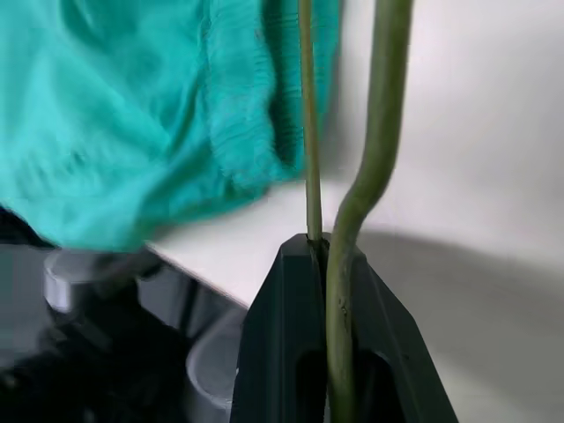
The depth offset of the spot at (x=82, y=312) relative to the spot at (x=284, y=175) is 10.1 inches.
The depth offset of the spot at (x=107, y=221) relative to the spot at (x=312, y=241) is 2.3 inches.
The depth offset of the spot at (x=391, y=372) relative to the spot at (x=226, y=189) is -2.6 inches.
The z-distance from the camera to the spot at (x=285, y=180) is 4.4 inches.
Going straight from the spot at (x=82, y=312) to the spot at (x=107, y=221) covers 11.2 inches.
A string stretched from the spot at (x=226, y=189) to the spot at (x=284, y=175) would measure 0.9 inches.
